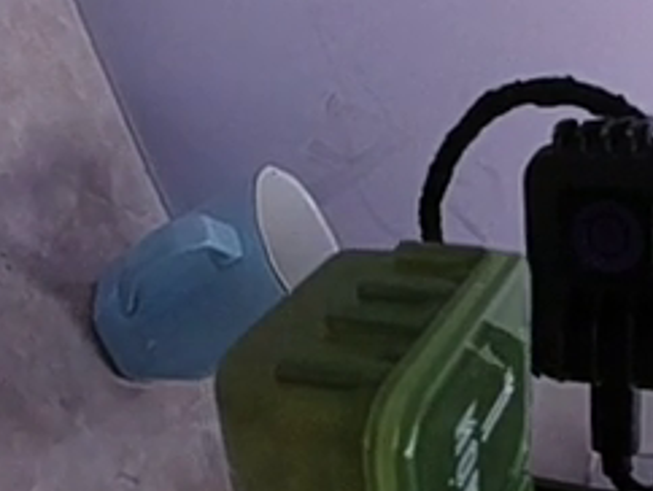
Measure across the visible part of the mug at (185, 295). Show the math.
True size ≈ 12.9 cm
Edges: (114, 367), (299, 182)
Size in the image = sqrt((299 - 114)^2 + (367 - 182)^2) = 262 px
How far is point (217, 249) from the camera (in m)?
0.40
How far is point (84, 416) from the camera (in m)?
0.42
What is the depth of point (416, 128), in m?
0.61
